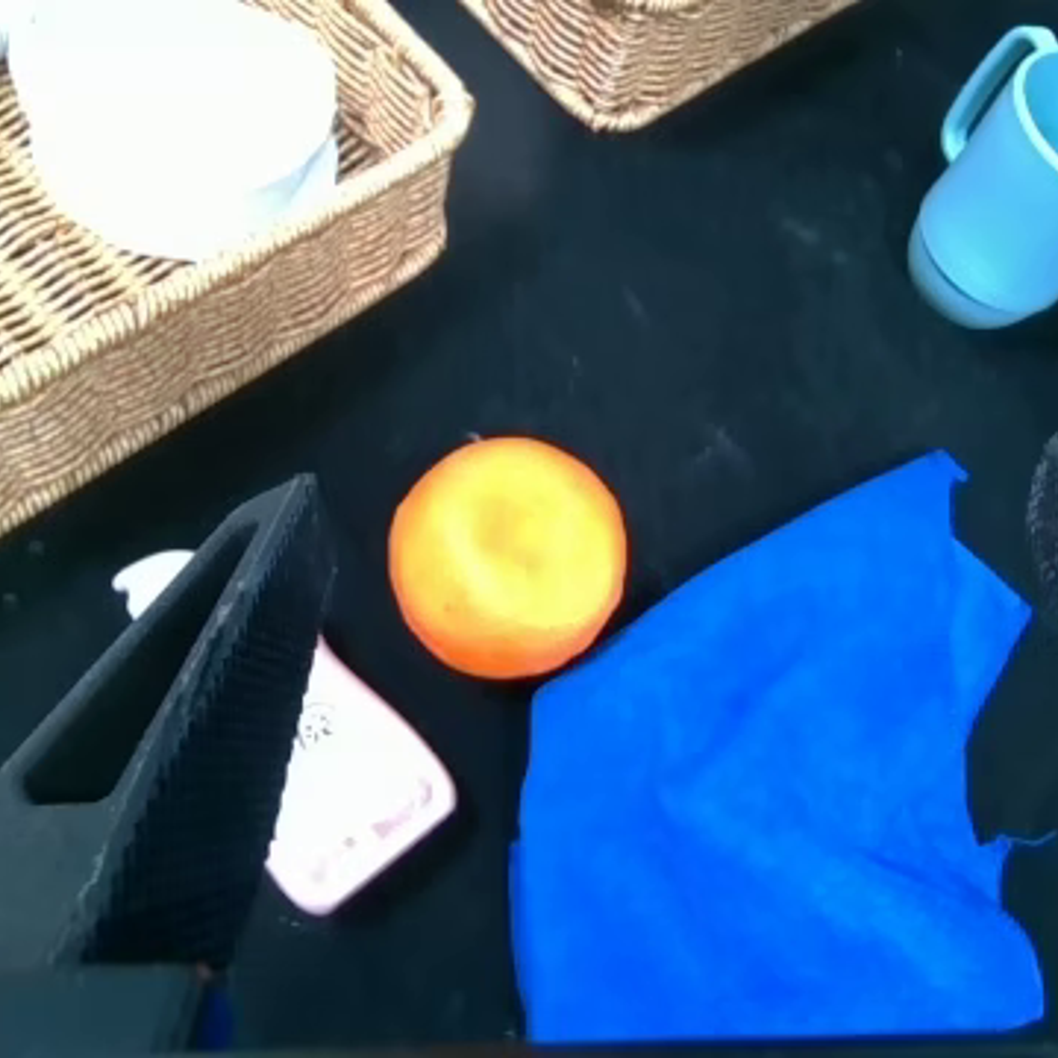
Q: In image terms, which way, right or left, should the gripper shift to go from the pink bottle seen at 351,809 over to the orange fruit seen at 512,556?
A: right
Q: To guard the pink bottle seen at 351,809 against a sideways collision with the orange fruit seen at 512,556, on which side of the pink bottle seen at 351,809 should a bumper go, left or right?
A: right
